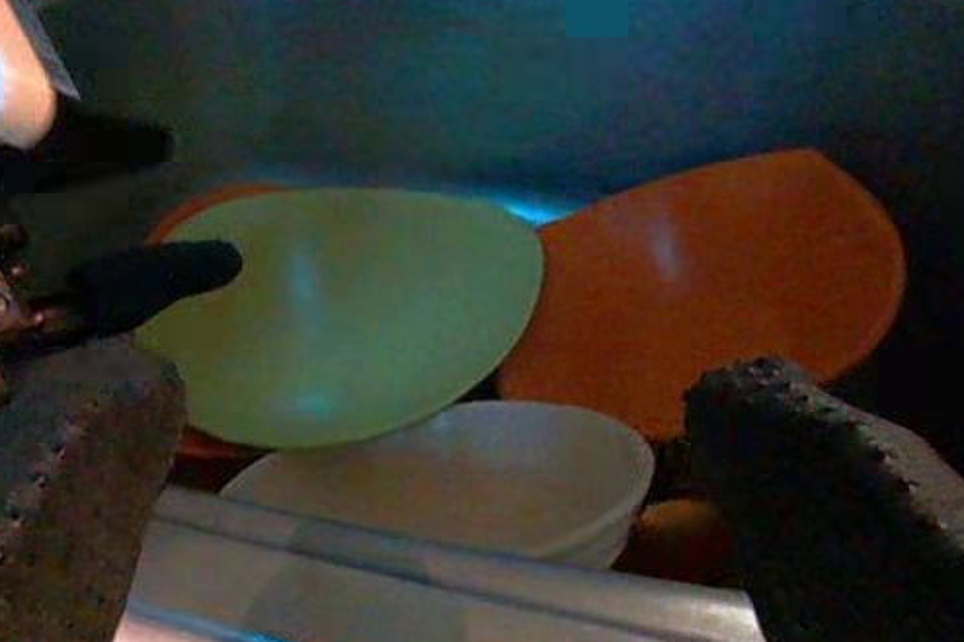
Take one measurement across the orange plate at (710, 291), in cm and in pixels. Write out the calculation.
Physical span ~ 17.9 cm
Opposite edges: (500, 369), (892, 225)
Span in the image = sqrt((892 - 500)**2 + (369 - 225)**2) = 418 px
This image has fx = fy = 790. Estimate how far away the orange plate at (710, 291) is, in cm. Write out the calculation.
Distance from the camera = focal length * physical span / span in the image = 790 * 17.9 / 418 = 33.8 cm
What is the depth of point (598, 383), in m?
0.35
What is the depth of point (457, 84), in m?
0.44
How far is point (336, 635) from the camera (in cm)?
13.5
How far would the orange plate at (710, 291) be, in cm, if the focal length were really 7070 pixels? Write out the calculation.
Distance from the camera = focal length * physical span / span in the image = 7070 * 17.9 / 418 = 302.8 cm
